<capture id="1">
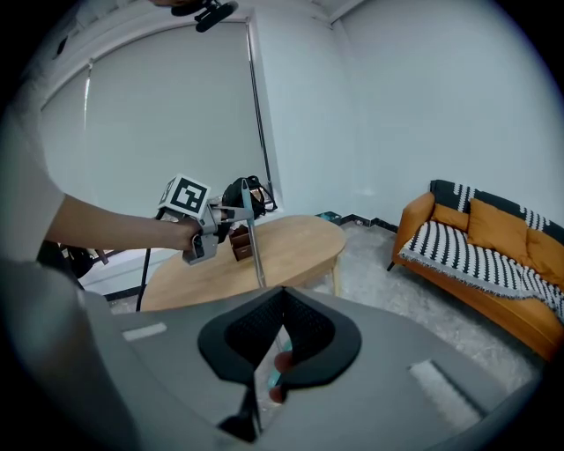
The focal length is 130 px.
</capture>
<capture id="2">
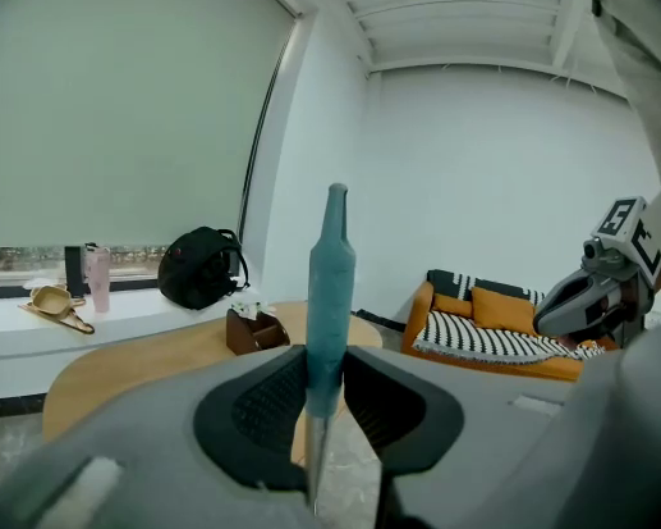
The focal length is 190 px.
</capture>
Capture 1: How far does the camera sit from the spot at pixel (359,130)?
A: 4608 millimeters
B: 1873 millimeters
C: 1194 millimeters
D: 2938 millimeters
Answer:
C
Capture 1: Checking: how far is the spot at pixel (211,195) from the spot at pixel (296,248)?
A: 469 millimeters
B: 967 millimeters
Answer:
B
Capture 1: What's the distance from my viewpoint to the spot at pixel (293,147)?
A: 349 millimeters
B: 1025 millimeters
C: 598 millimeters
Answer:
B
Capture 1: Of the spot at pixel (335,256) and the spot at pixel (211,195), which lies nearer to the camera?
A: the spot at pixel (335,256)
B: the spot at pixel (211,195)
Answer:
A
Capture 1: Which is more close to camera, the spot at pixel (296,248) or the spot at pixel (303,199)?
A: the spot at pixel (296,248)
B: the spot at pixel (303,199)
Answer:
A
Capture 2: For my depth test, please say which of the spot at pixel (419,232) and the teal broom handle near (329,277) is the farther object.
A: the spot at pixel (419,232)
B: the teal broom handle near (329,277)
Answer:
A
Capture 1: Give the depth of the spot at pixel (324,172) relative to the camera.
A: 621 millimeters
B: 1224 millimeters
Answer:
B
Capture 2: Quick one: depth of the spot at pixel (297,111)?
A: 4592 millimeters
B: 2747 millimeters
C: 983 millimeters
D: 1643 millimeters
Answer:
C
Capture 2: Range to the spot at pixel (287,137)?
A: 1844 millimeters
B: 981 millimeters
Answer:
B
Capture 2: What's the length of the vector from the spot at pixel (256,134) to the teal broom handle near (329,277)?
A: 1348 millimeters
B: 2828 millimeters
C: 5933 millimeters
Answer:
A
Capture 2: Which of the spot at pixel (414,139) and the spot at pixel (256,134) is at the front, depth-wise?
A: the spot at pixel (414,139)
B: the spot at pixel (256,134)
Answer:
B
